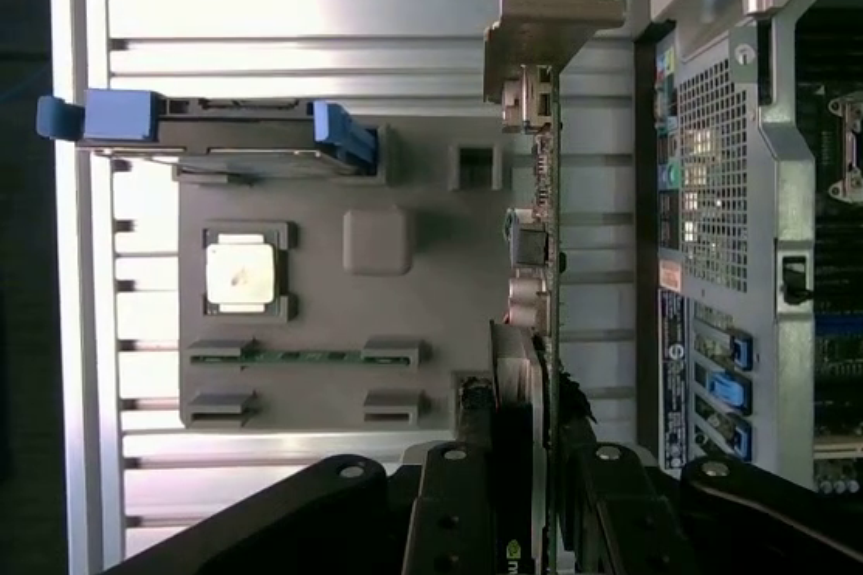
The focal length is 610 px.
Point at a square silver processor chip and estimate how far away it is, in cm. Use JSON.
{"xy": [239, 261], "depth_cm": 38.3}
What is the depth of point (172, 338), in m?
0.41
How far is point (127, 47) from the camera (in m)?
0.40
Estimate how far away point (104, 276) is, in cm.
40.3
